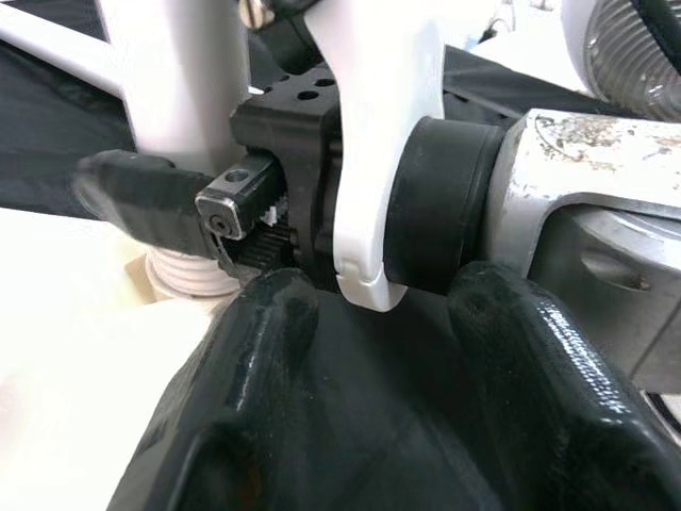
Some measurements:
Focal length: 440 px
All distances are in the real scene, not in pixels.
How far is the spot at pixel <637, 54> away from the spot at pixel <621, 137>?
33.5 centimeters
Tell me how far into the scene the spot at pixel <342, 262> sits, measured from the camera.
10.2 centimeters
how much deeper in the frame is the spot at pixel <164, 251> than the spot at pixel <434, 80>
4.6 centimeters
